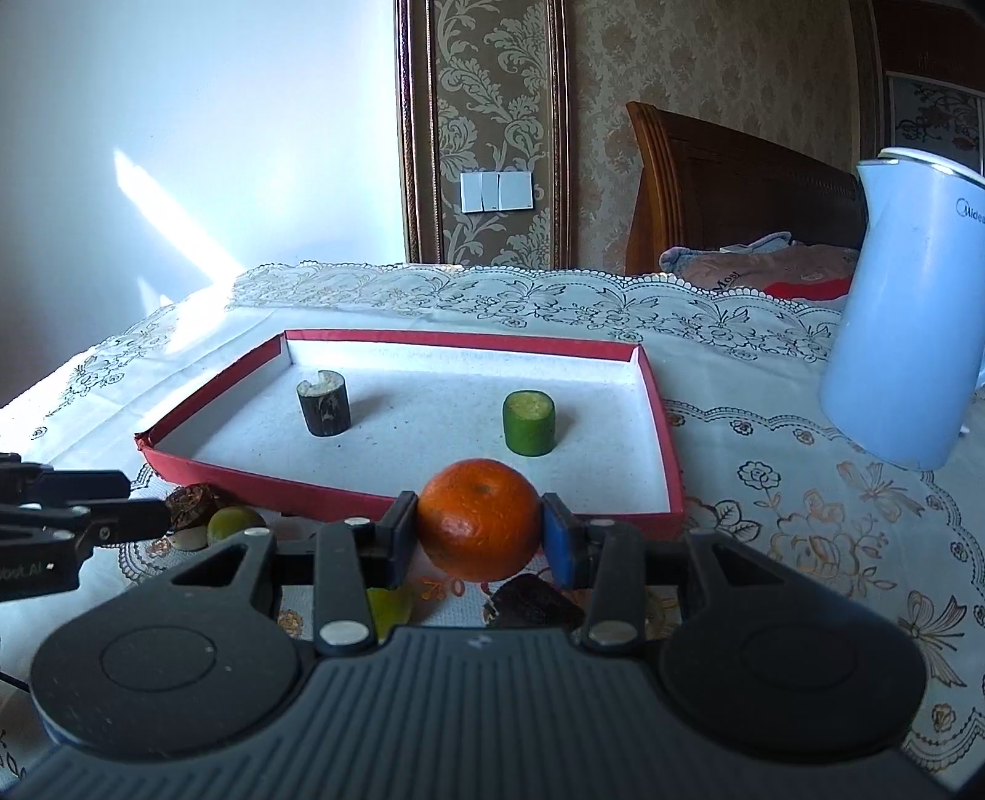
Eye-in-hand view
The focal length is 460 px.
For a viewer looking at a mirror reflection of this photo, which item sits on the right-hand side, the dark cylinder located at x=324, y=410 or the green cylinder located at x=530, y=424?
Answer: the dark cylinder
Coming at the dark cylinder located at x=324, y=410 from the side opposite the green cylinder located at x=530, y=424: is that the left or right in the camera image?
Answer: left
